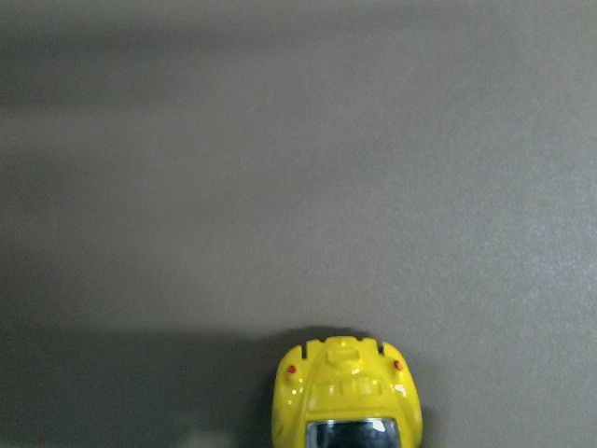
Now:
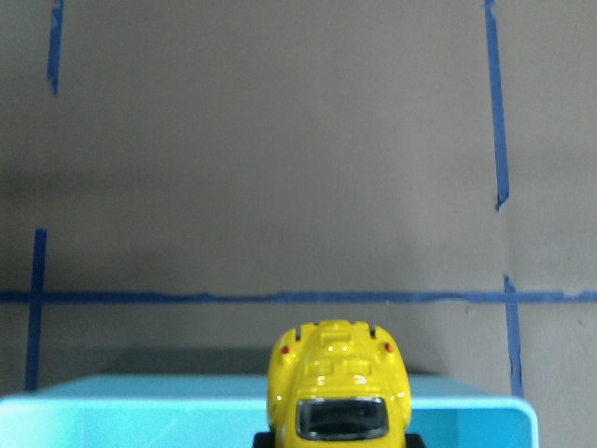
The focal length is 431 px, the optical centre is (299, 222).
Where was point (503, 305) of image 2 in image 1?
out of view
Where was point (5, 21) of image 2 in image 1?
out of view
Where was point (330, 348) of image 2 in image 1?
moved
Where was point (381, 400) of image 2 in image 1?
moved
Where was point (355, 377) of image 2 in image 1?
moved
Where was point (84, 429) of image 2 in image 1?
out of view
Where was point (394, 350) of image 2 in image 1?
moved
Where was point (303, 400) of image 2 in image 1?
moved
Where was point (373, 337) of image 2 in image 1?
moved
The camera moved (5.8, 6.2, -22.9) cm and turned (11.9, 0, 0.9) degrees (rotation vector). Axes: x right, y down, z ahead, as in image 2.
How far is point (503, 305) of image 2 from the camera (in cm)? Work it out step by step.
Same point in image 1: out of view, so can't triangulate
Depth by eye ~ 36.7 cm
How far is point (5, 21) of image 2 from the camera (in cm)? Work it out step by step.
Same point in image 1: out of view, so can't triangulate
Depth by eye ~ 39.1 cm
